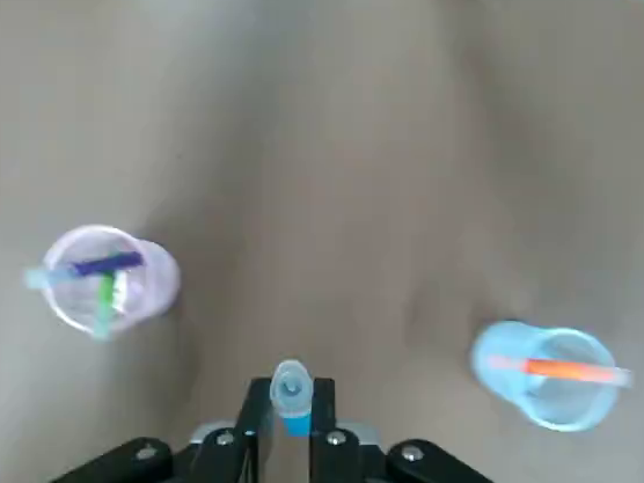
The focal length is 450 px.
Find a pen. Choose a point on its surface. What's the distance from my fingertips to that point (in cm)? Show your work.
Where the fingertips would meet: pixel (294, 403), depth ≈ 15.6 cm
Pen: pixel (291, 392), depth ≈ 15.1 cm
Ahead = object depth - fingertip depth = 15.1 - 15.6 = -0.5 cm
Right of the fingertips ≈ -0.1 cm
Down from the fingertips ≈ -0.5 cm
Total distance = √(ahead² + right² + down²) = √((-0.5)² + (-0.1)² + (-0.5)²) = 0.7 cm
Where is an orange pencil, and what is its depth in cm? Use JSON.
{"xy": [560, 371], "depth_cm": 41.4}
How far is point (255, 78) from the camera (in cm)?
49.0
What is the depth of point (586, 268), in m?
0.507
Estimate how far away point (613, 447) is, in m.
0.499
